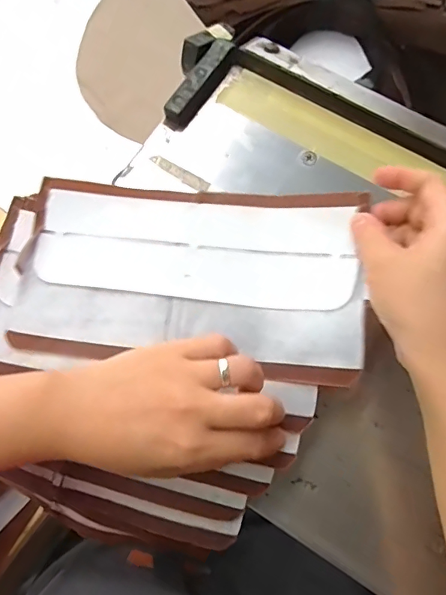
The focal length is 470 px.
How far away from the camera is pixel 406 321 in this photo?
249 mm

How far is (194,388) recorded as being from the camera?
0.811 ft

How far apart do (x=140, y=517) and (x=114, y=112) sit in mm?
415

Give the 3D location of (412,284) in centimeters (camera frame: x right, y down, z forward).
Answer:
(9.9, -0.7, 25.0)

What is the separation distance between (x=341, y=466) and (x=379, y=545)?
1.84 inches

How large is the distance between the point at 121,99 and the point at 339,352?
15.42 inches

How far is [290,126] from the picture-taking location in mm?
371

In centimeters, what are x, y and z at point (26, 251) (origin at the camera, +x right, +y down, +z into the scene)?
(-13.5, -3.2, 31.6)

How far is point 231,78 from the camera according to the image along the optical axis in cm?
37.8

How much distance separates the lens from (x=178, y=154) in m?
0.36

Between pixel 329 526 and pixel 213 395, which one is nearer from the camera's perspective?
pixel 213 395

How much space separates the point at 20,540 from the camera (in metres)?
0.40

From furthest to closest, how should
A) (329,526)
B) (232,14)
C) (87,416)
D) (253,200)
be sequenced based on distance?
(232,14) → (253,200) → (329,526) → (87,416)

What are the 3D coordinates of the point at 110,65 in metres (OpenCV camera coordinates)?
(-0.132, -0.271, 0.533)

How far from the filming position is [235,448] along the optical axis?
247 mm

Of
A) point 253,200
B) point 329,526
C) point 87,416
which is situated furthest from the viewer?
point 253,200

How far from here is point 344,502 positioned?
297 millimetres

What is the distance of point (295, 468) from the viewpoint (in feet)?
1.00

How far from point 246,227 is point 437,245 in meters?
0.12

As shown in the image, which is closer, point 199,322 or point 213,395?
point 213,395

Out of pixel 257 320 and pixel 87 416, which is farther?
pixel 257 320

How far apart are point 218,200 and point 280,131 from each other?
0.09 m

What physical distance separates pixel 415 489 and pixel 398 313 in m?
0.12
